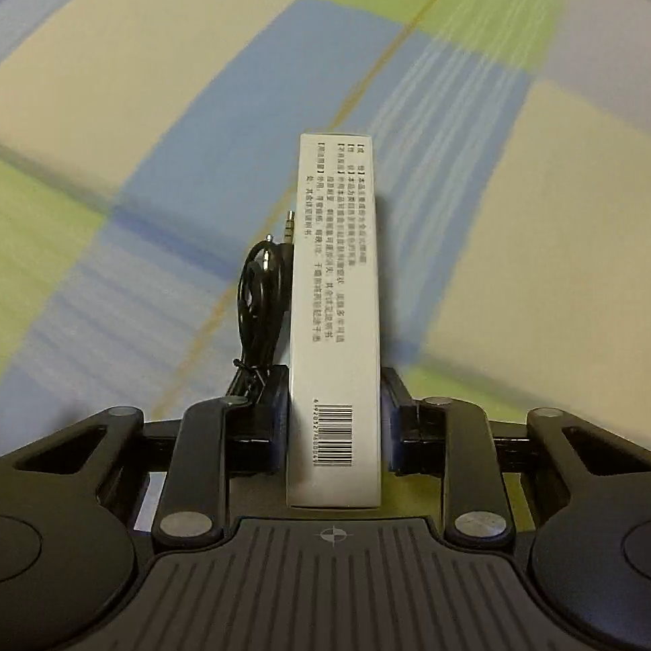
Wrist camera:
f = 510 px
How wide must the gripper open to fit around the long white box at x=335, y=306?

0.023 m

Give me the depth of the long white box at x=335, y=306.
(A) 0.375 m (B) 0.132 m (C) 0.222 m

B

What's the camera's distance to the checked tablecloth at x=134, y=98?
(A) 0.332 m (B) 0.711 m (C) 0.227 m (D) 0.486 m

C

